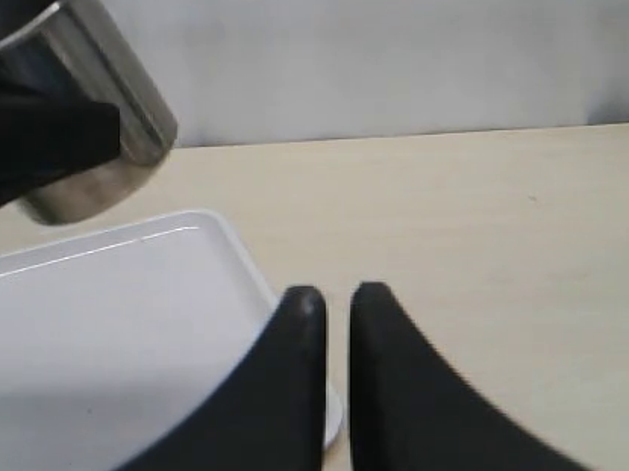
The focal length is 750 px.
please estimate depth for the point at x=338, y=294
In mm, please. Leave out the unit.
499
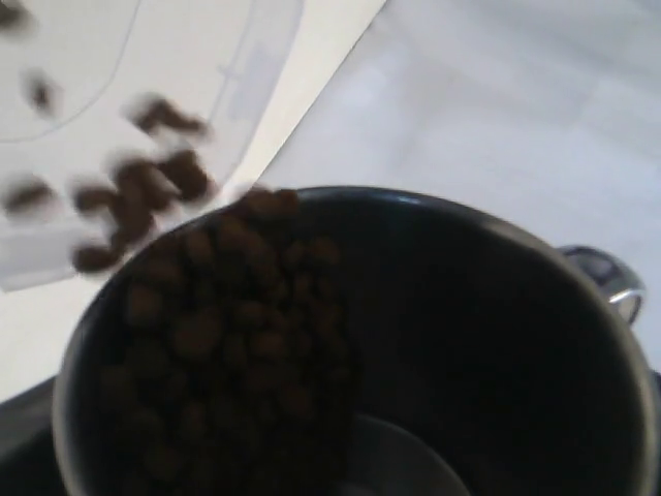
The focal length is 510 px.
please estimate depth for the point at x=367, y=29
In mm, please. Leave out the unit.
530
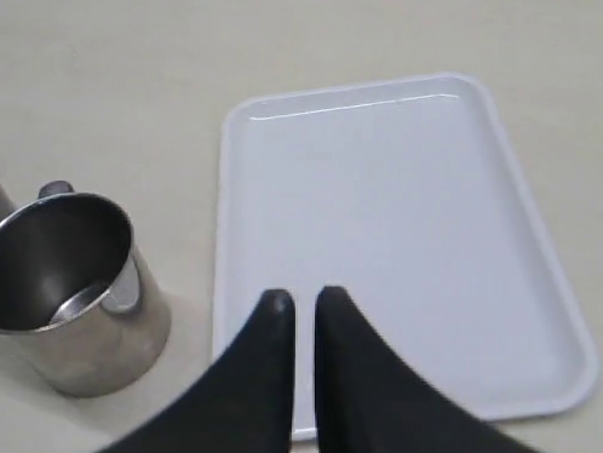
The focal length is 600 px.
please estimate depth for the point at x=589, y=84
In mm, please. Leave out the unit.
465
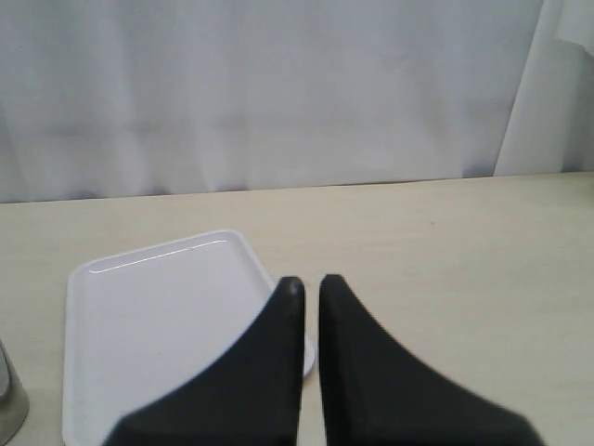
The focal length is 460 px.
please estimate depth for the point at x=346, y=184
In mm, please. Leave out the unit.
741
